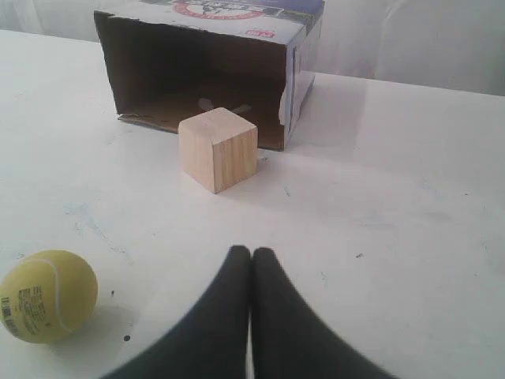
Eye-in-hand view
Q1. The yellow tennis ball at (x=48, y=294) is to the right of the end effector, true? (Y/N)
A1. N

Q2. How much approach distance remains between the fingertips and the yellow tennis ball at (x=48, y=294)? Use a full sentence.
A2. The axial distance from the jaws to the yellow tennis ball at (x=48, y=294) is 99 mm.

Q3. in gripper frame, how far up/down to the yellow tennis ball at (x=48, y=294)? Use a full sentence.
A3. The up/down offset of the yellow tennis ball at (x=48, y=294) from the tool axis, in the gripper frame, is 81 mm down.

